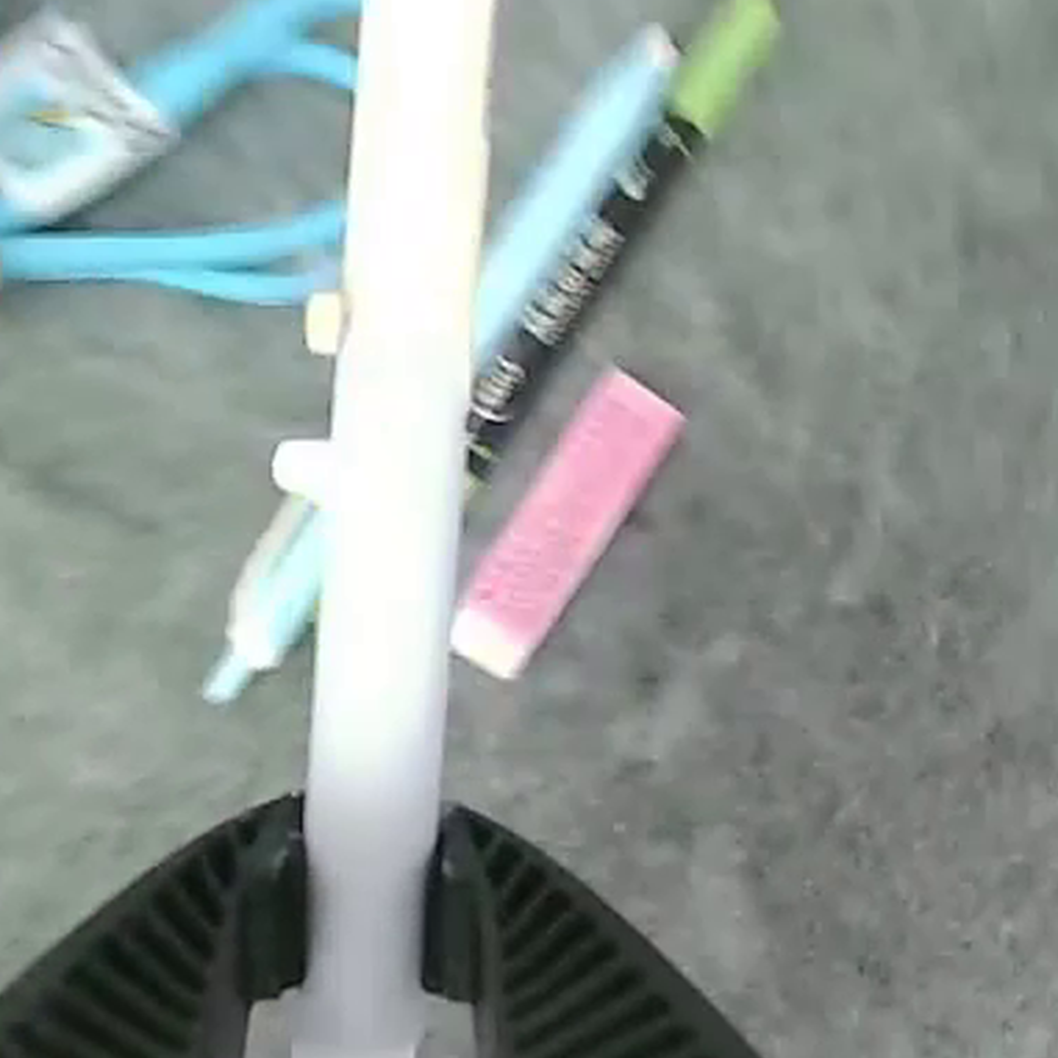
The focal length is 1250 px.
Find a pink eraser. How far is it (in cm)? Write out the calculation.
Position in the image: (606, 456)
Edge pixels: (475, 662), (647, 390)
Apparent span = sqrt((647 - 475)**2 + (662 - 390)**2) = 322 px
Actual span ~ 5.8 cm
Distance = focal length * actual span / apparent span = 1250 * 5.8 / 322 = 22.5 cm
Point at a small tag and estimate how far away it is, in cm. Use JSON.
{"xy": [40, 115], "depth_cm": 21.5}
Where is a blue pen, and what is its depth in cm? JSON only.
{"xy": [612, 118], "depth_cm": 22.5}
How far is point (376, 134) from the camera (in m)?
0.121
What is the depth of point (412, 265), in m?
0.122
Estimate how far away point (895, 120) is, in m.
0.234
